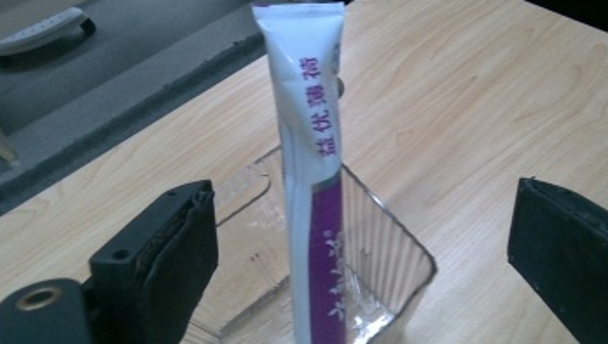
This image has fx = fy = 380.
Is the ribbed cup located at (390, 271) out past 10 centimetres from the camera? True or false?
True

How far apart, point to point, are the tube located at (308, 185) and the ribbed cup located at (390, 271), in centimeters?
7.6 centimetres

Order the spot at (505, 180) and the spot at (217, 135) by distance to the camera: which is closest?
The spot at (505, 180)

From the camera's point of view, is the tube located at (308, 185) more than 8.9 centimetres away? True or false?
True

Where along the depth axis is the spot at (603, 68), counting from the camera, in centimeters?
33.2 centimetres

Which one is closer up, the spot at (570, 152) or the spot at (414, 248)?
The spot at (414, 248)

